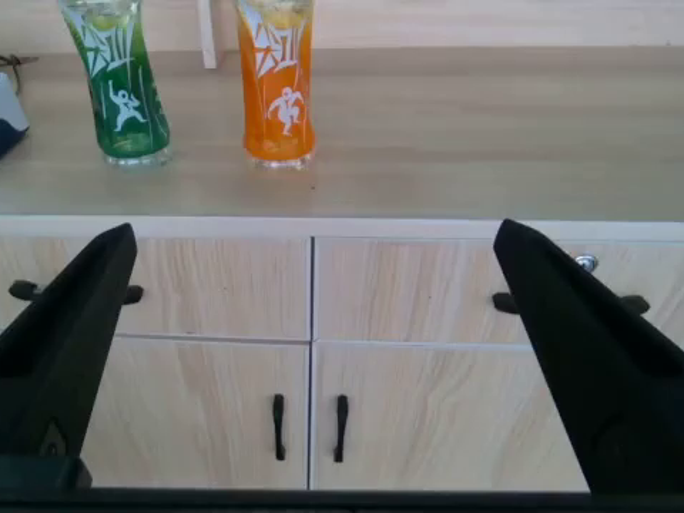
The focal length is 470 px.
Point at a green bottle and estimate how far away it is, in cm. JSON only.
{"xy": [123, 86], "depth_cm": 39.8}
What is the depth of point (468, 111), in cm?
53.3
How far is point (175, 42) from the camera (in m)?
0.77
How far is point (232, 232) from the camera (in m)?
0.39
